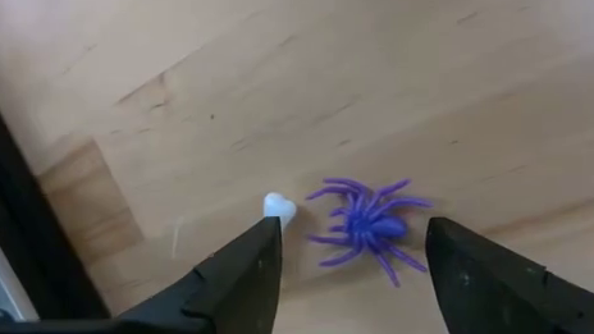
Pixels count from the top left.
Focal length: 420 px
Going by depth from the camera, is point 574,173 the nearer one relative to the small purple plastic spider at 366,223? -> yep
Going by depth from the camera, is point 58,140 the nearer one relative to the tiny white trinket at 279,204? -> nope
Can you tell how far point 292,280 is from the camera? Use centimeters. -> 12.5 cm
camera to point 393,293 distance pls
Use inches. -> 4.5 in
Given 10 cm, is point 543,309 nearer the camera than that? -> yep
